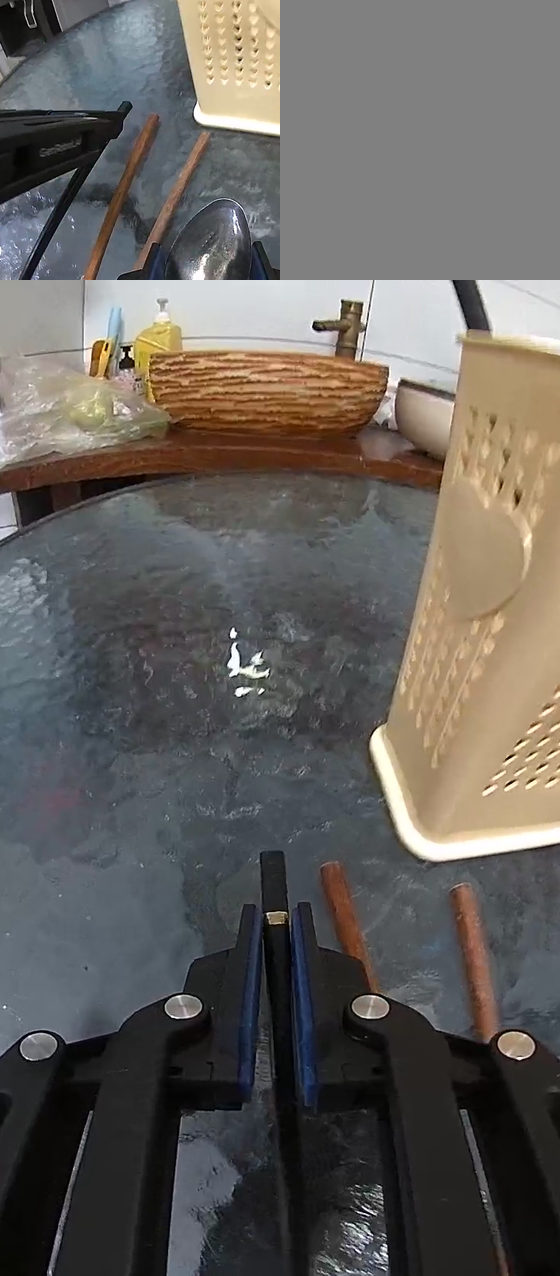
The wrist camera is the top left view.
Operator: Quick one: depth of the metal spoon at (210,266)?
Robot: Around 4.0 inches.
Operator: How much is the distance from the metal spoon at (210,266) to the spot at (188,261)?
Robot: They're about 0.4 inches apart.
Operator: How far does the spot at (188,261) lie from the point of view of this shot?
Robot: 4.2 inches or so.
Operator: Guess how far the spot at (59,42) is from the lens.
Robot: 16.2 inches, roughly.
